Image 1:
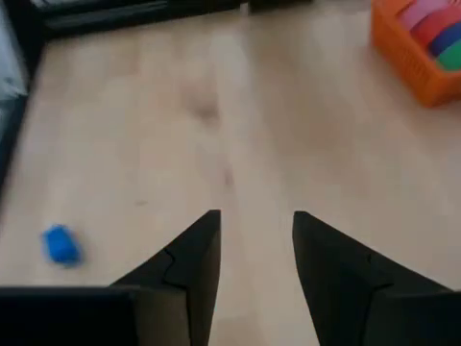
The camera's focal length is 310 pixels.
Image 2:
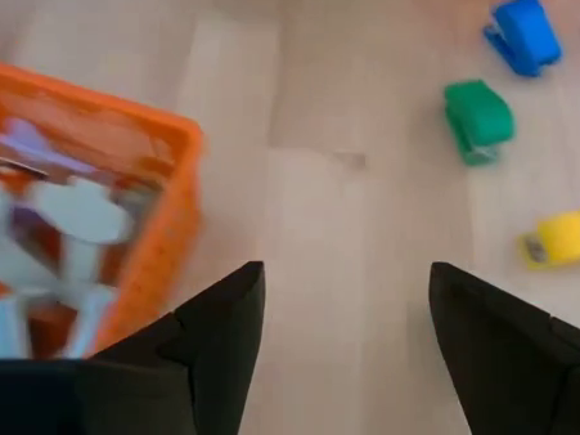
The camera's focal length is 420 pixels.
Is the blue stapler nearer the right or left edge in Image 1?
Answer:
left
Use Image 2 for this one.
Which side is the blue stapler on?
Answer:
right
